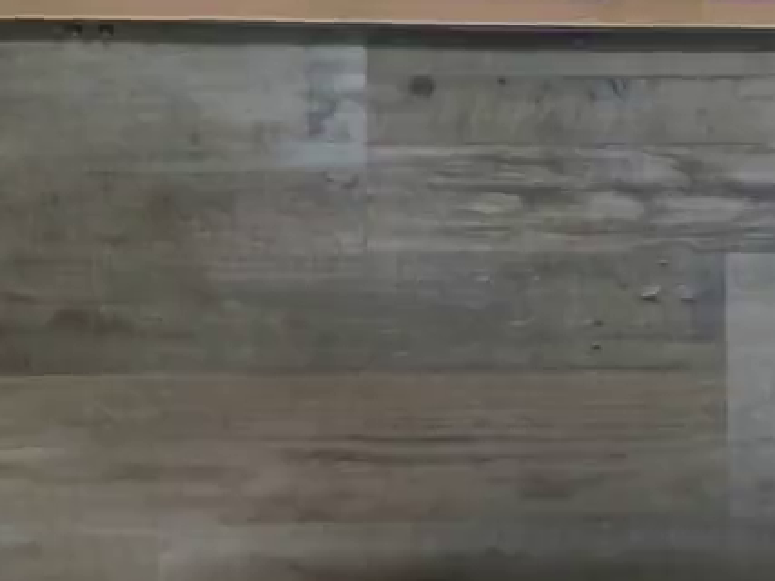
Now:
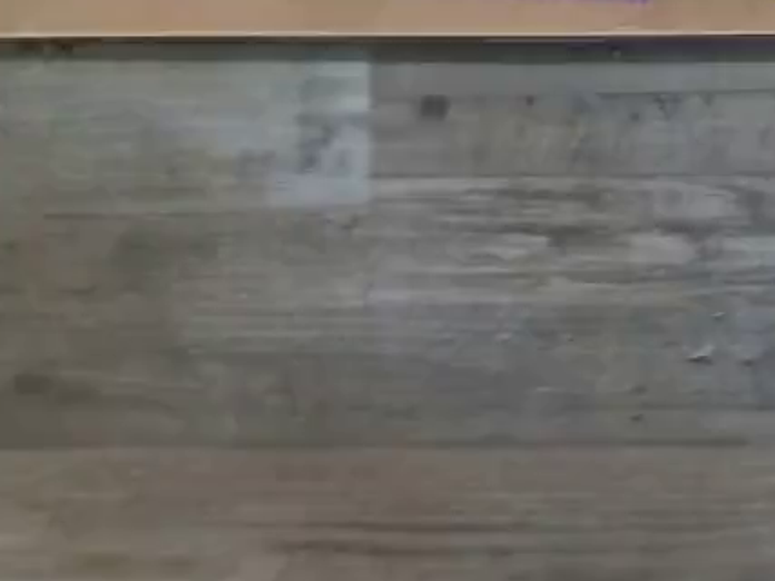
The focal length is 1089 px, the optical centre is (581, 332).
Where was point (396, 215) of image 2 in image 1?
[391, 176]
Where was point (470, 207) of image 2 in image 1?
[454, 170]
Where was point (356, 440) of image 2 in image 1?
[357, 367]
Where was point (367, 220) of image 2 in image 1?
[366, 180]
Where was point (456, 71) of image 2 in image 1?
[442, 55]
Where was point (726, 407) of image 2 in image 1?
[669, 338]
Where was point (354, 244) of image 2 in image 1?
[355, 200]
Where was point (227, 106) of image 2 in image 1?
[245, 82]
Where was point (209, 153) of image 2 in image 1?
[229, 122]
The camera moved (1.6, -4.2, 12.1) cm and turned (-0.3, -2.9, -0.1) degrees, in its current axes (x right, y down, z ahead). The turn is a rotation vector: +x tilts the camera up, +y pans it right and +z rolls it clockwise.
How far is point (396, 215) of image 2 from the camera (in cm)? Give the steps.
Same point in image 1: (391, 176)
Lens distortion: small
With the camera's turn undone = (391, 176) rotated by (0.3, 2.9, 0.1) degrees = (448, 171)
Parallax in x = 448 − 396 = 52 px
Pixels from centre = 448 − 581 = -133 px
Depth = (focal length × move right − pixels from centre × move ahead) ÷ parallax = (1089 × 1.6 − (-133) × 12.1) ÷ 52 = (1742.4 − (-1609.3)) ÷ 52 = 3351.7 ÷ 52 = 64.5 cm
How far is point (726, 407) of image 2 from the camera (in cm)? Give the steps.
Same point in image 1: (669, 338)
Lens distortion: small
With the camera's turn undone = (669, 338) rotated by (0.3, 2.9, 0.1) degrees = (725, 333)
Parallax in y = 333 − 407 = -74 px
Pixels from centre = 333 − 332 = 1 px
Depth = (focal length × move down − pixels from centre × move ahead) ÷ parallax = (1089 × (-4.2) − 1 × 12.1) ÷ (-74) = (-4573.8 − 12.1) ÷ (-74) = -4585.9 ÷ (-74) = 62.0 cm
